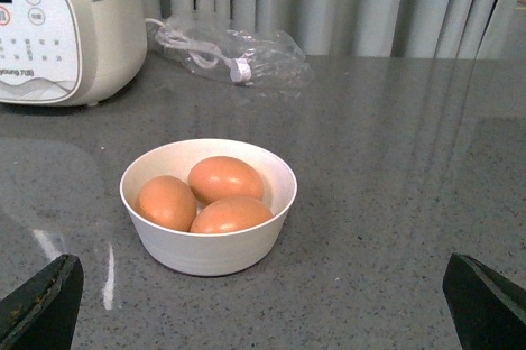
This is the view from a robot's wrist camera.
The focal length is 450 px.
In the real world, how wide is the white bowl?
10.7 cm.
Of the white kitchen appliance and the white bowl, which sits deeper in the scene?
The white kitchen appliance.
